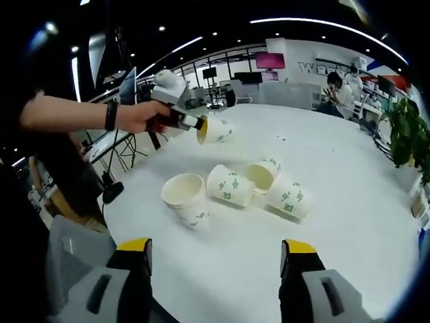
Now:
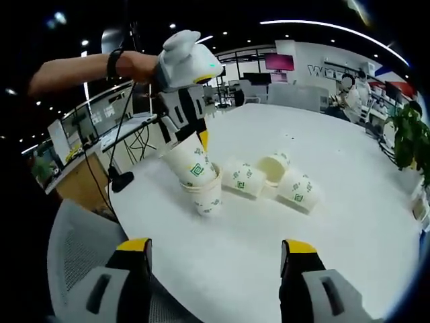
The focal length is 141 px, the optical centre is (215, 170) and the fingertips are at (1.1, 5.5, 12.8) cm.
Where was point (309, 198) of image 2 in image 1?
[300, 207]
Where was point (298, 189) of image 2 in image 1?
[287, 199]
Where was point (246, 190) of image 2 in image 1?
[233, 200]
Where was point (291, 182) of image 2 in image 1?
[281, 191]
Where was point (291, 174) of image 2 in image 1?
[281, 182]
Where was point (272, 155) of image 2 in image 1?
[260, 161]
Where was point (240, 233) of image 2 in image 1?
[228, 246]
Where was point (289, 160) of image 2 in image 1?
[279, 165]
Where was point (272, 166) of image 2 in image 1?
[260, 174]
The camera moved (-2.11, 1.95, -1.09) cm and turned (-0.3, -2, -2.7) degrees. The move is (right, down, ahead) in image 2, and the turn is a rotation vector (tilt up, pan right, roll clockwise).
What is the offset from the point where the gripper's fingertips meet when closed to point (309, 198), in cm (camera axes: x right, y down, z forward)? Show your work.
Same point in image 1: (300, 207)
Lens distortion: too large to triangulate
Depth by eye ≈ 21.3 cm
Right of the camera ≈ 17.1 cm
Down from the camera ≈ 5.0 cm
Offset = (right, down, depth) - fingertips = (17.1, 5.0, 21.3) - (1.1, 5.5, 12.8) = (16.0, -0.5, 8.5) cm
Between the fingers? no
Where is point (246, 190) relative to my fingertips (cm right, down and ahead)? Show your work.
Same point in image 1: (233, 200)
Lens distortion: too large to triangulate
Depth by eye ≈ 28.1 cm
Right of the camera ≈ 6.4 cm
Down from the camera ≈ 3.9 cm
Offset = (right, down, depth) - fingertips = (6.4, 3.9, 28.1) - (1.1, 5.5, 12.8) = (5.3, -1.6, 15.3) cm
Between the fingers? no
